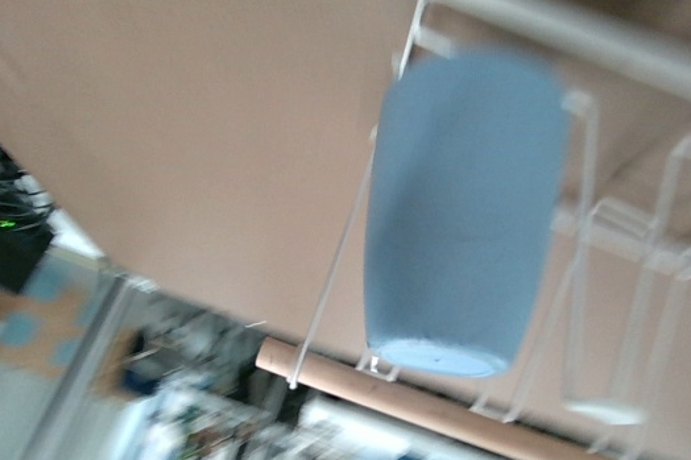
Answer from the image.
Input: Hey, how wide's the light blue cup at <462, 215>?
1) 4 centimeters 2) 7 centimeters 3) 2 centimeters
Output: 2)
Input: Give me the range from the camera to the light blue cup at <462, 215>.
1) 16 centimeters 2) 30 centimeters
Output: 1)
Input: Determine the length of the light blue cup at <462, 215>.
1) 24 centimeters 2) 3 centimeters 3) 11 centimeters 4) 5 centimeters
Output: 3)
